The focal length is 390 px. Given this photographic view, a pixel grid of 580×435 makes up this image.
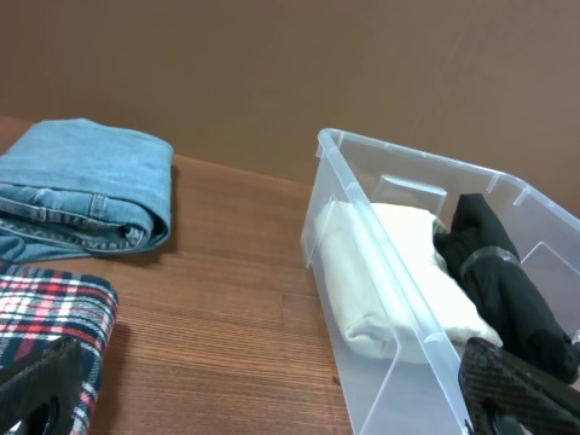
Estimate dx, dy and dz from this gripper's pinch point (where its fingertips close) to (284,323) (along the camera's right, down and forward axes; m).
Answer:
(-0.001, 0.061, 0.256)

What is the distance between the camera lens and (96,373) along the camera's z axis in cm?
21.9

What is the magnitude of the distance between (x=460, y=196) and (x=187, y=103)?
38.4 centimetres

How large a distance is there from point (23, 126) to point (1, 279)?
0.373m

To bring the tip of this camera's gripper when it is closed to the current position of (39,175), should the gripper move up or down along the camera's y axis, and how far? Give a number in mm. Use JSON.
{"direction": "up", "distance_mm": 73}

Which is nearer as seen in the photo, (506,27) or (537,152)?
(506,27)

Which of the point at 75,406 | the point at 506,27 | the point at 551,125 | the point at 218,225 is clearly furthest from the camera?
the point at 551,125

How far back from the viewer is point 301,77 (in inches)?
21.34

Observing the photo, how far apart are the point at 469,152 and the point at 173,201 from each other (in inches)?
18.02

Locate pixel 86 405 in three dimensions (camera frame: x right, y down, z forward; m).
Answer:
(-0.107, 0.099, 0.200)

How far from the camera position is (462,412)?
148 mm

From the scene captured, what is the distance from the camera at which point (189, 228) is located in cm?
43.4

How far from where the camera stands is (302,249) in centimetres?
46.2

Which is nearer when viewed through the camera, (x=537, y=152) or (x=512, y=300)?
(x=512, y=300)

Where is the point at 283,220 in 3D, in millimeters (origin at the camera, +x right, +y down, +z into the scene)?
(-9, 4, 509)

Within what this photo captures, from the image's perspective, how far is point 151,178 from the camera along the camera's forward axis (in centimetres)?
42.0

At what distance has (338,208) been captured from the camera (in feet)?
1.157

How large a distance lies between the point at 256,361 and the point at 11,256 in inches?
8.70

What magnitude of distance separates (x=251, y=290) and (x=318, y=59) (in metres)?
0.331

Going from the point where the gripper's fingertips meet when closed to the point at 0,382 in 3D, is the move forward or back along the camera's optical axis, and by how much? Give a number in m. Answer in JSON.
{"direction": "back", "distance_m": 0.028}

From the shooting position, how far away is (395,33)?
20.53 inches

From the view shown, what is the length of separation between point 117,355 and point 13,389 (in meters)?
0.229

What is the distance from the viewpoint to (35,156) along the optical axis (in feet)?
1.302

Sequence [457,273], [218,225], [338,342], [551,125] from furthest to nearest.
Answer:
[551,125], [218,225], [457,273], [338,342]

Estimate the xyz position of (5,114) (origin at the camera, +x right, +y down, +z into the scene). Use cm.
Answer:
(-39.9, -14.5, 53.1)

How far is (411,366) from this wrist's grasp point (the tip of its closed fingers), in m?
0.146

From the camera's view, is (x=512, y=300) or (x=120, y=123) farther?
(x=120, y=123)
